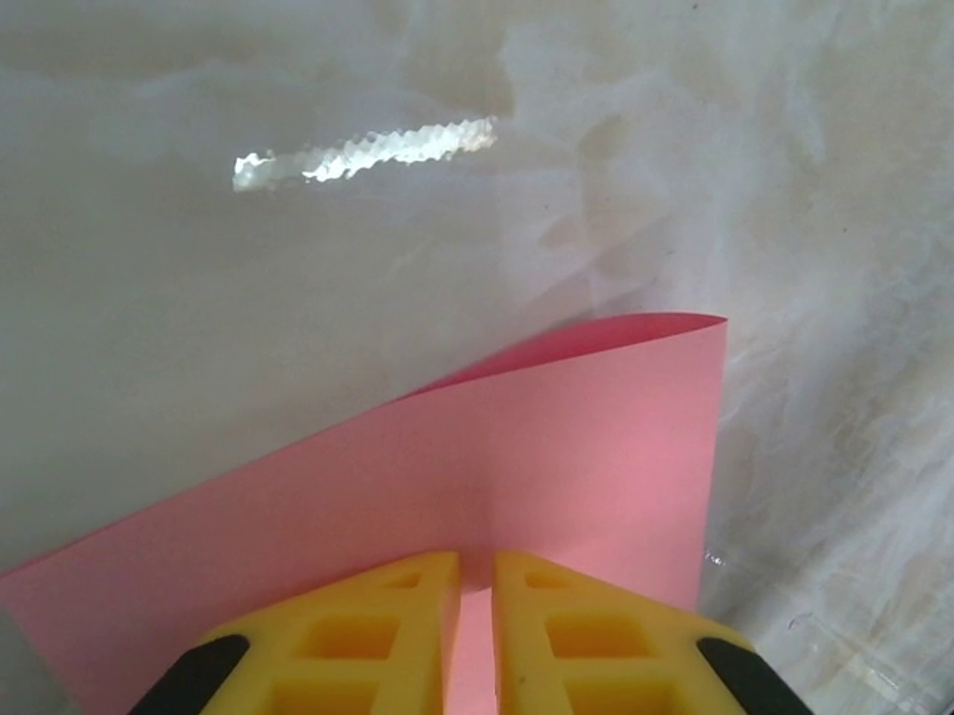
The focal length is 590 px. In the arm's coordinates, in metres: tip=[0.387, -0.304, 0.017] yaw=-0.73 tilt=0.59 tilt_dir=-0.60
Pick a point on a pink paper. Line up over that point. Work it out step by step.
Pink paper: pixel (564, 450)
Where the gripper would land: (472, 576)
Offset right in the image ≈ 0.016 m
Offset up in the image ≈ 0.018 m
Image right, in the arm's axes = (cos(yaw), sin(yaw)) = (cos(-0.73), sin(-0.73)) = (0.745, -0.667)
Image up, in the arm's axes = (-sin(yaw), cos(yaw)) = (0.667, 0.745)
Move = offset right * image right + offset up * image up = 0.016 * (0.745, -0.667) + 0.018 * (0.667, 0.745) = (0.024, 0.003) m
New position = tip + move = (0.387, -0.304) + (0.024, 0.003) = (0.411, -0.301) m
Distance to move = sqrt(0.024^2 + 0.003^2) = 0.024 m
Already lined up (within 0.02 m)? 0.024 >= 0.02, so no
